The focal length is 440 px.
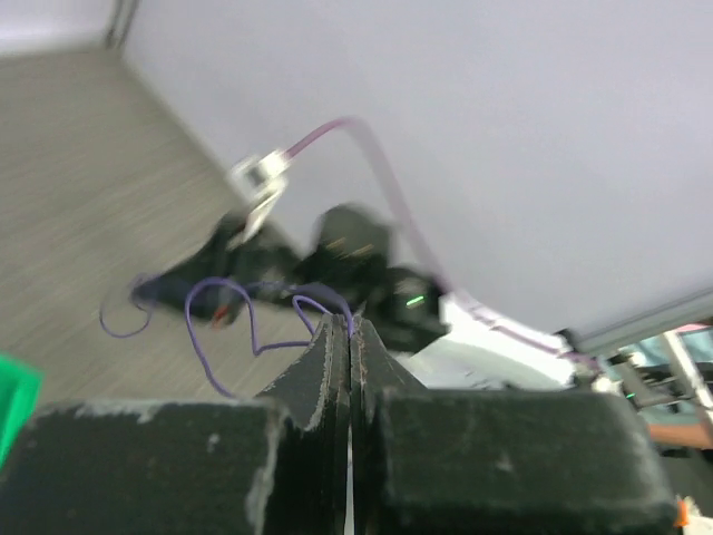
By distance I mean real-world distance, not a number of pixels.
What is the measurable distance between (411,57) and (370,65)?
6.9cm

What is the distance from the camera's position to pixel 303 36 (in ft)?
2.31

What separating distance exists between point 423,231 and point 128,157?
521mm

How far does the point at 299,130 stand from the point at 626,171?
0.53 metres

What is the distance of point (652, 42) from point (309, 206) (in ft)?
1.92

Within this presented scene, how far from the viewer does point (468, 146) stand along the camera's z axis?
67.5 cm

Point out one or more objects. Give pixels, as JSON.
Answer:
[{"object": "cable", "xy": [194, 337]}]

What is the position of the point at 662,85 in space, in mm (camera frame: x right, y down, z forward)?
(373, -226, 530)

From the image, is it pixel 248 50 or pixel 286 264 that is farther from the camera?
pixel 248 50

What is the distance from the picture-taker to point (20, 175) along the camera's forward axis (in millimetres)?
607

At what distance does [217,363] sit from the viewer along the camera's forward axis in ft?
2.16

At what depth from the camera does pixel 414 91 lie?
67.0cm

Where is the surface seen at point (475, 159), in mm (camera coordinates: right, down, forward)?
(183, -171, 681)

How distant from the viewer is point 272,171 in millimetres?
376

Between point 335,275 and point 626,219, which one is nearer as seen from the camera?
point 335,275

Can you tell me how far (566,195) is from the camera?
64.8 centimetres

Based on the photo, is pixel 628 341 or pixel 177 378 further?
pixel 628 341

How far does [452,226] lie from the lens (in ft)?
2.48
